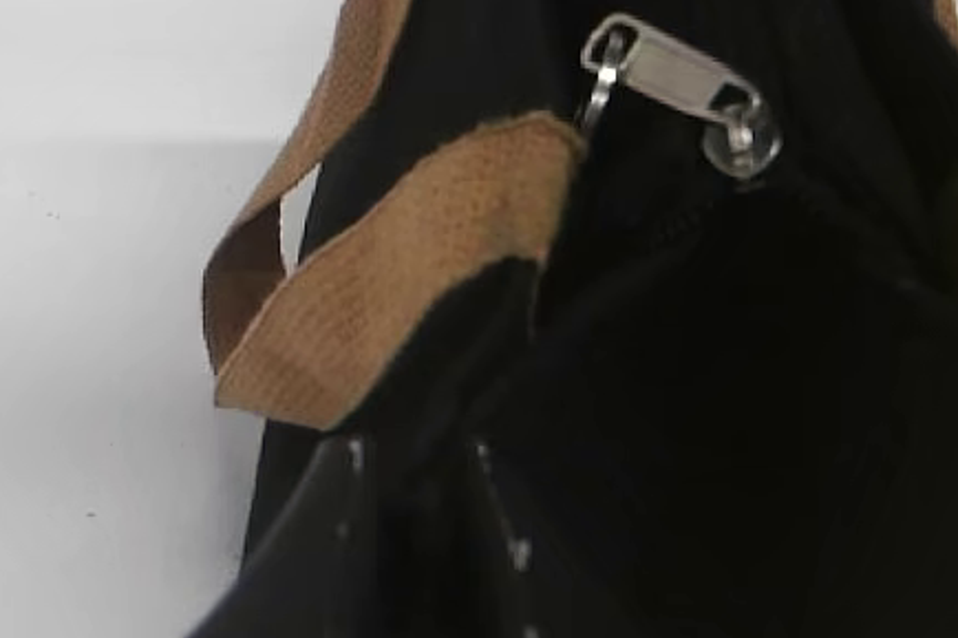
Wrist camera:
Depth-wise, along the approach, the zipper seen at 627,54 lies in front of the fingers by 37 mm.
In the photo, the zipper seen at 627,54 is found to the right of the gripper.
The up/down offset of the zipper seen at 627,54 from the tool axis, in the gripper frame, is 48 mm up.
